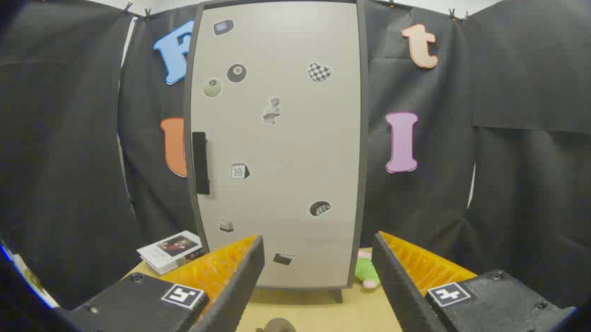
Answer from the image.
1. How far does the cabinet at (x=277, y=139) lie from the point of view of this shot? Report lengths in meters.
0.461 meters
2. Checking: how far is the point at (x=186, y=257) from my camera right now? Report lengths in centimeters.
70.4 centimeters
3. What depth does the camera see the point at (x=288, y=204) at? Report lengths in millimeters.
495 millimeters
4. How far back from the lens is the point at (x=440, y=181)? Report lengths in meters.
1.019 meters
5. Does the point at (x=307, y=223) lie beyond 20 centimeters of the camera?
Yes
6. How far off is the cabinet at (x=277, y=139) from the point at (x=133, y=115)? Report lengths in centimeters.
97.3 centimeters
